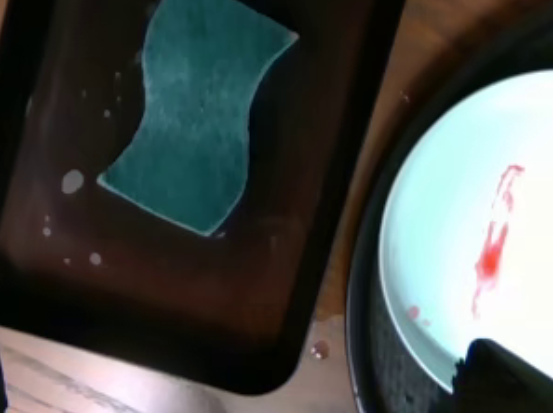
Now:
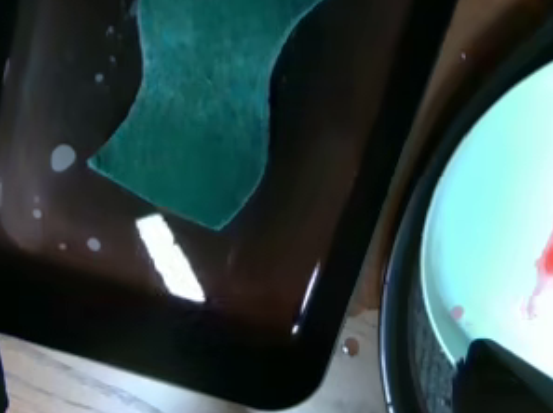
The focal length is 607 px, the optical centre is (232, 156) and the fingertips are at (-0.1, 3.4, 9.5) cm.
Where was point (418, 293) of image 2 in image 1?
[378, 297]
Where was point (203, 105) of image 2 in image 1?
[196, 129]
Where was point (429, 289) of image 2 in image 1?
[389, 292]
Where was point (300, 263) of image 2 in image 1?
[276, 269]
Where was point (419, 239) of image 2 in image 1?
[377, 245]
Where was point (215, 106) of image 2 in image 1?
[206, 130]
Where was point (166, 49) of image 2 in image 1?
[166, 85]
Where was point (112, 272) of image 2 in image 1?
[110, 282]
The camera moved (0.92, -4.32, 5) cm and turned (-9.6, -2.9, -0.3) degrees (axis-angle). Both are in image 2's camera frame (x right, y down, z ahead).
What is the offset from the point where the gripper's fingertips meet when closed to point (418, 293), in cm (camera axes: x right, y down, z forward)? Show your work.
Match in image 1: (378, 297)
Lens distortion: small
With the camera's turn undone = (378, 297) rotated by (9.6, 2.9, 0.3) degrees = (407, 195)
Disparity in y = 195 − 293 = -98 px
Pixels from centre = 195 − 156 = 39 px
Depth = (focal length × move down − pixels from centre × move ahead) / disparity = (607 × (-4.32) − 39 × 5) / (-98) = (-2622.24 − 195) / (-98) = -2817.24 / (-98) = 28.7 cm
Right of the camera = (x − centre x) × depth / focal length = (418 − 232) × 28.7 / 607 = 8.8 cm
Down from the camera = (y − centre y) × depth / focal length = (293 − 156) × 28.7 / 607 = 6.5 cm
Offset = (right, down, depth) − fingertips = (8.8, 6.5, 28.7) − (-0.1, 3.4, 9.5) = (8.9, 3.1, 19.2) cm
Between the fingers? no
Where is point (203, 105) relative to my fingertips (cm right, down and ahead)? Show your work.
Match in image 1: (196, 129)
Lens distortion: small
With the camera's turn undone = (196, 129) rotated by (9.6, 2.9, 0.3) degrees = (227, 25)
Disparity in y = 25 − 105 = -80 px
Pixels from centre = 25 − 156 = -131 px
Depth = (focal length × move down − pixels from centre × move ahead) / disparity = (607 × (-4.32) − (-131) × 5) / (-80) = (-2622.24 − (-655)) / (-80) = -1967.24 / (-80) = 24.6 cm
Right of the camera = (x − centre x) × depth / focal length = (203 − 232) × 24.6 / 607 = -1.2 cm
Down from the camera = (y − centre y) × depth / focal length = (105 − 156) × 24.6 / 607 = -2.1 cm
Offset = (right, down, depth) − fingertips = (-1.2, -2.1, 24.6) − (-0.1, 3.4, 9.5) = (-1.1, -5.5, 15.1) cm
Between the fingers? no
